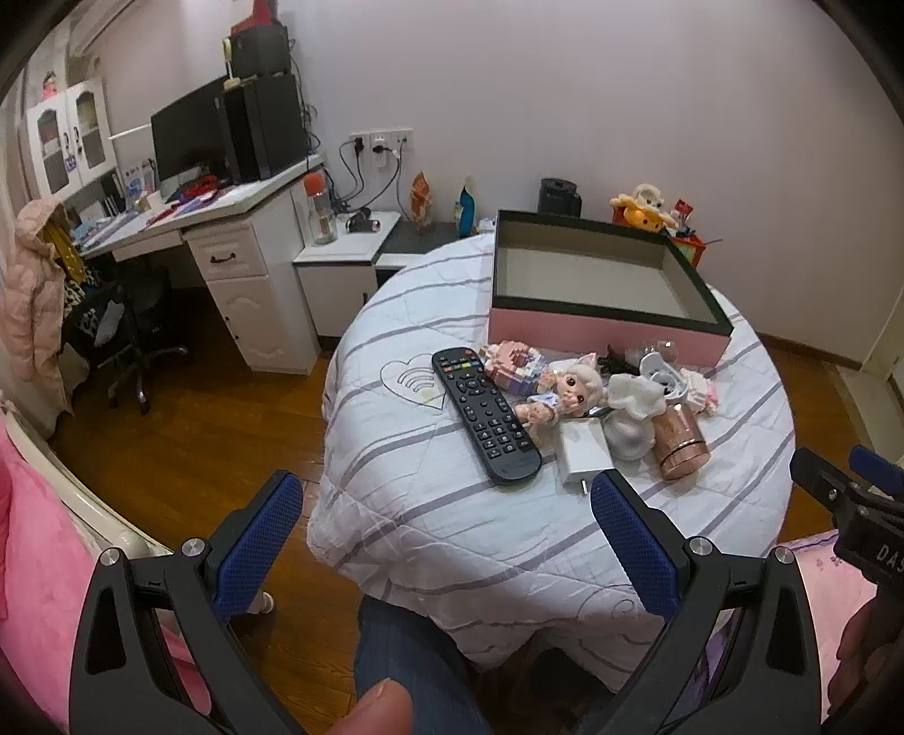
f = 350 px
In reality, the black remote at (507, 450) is 40 millimeters wide.
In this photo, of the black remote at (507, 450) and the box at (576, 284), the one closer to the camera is the black remote.
